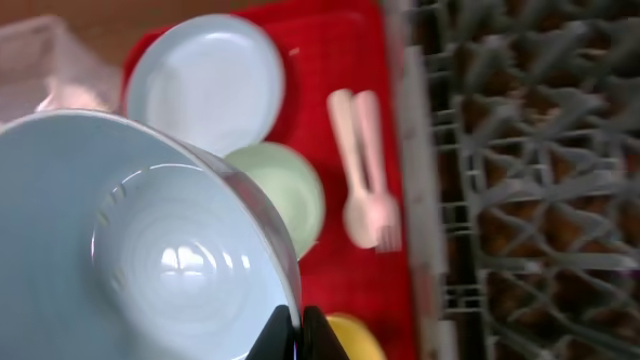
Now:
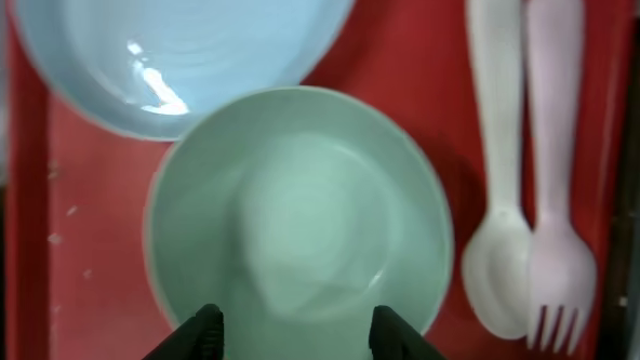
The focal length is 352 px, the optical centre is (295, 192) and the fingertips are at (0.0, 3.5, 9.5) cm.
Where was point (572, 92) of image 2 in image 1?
[378, 134]
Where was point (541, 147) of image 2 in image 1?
[369, 158]
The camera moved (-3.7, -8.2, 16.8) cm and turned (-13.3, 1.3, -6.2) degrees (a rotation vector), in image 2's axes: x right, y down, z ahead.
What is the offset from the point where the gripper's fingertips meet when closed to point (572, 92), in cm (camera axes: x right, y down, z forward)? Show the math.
In image 1: (378, 134)
Lens distortion: small
Corrected for the turn = (378, 134) rotated by (13.3, -1.3, 6.2) degrees = (385, 56)
Disparity in x = 385 - 572 = -187 px
Pixels from centre = 385 - 295 = 90 px
Depth = (focal length * move right - pixels from centre * move ahead) / disparity = (352 * (-3.7) - 90 * 16.8) / (-187) = (-1302.4 - 1512) / (-187) = -2814.4 / (-187) = 15.1 cm
Right of the camera ~ 12.1 cm
Down from the camera ~ -4.3 cm
Offset = (right, down, depth) - fingertips = (12.1, -4.3, 15.1) - (0.0, 3.5, 9.5) = (12.1, -7.8, 5.6) cm
Between the fingers? no
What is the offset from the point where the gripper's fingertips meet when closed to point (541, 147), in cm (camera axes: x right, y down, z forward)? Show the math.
In image 1: (369, 158)
Lens distortion: small
Corrected for the turn = (369, 158) rotated by (13.3, -1.3, 6.2) degrees = (372, 81)
Disparity in x = 372 - 541 = -169 px
Pixels from centre = 372 - 295 = 77 px
Depth = (focal length * move right - pixels from centre * move ahead) / disparity = (352 * (-3.7) - 77 * 16.8) / (-169) = (-1302.4 - 1293.6) / (-169) = -2596 / (-169) = 15.4 cm
Right of the camera = (x - centre x) * depth / focal length = (541 - 295) * 15.4 / 352 = 10.8 cm
Down from the camera = (y - centre y) * depth / focal length = (147 - 192) * 15.4 / 352 = -2.0 cm
Offset = (right, down, depth) - fingertips = (10.8, -2.0, 15.4) - (0.0, 3.5, 9.5) = (10.8, -5.5, 5.9) cm
Between the fingers? no
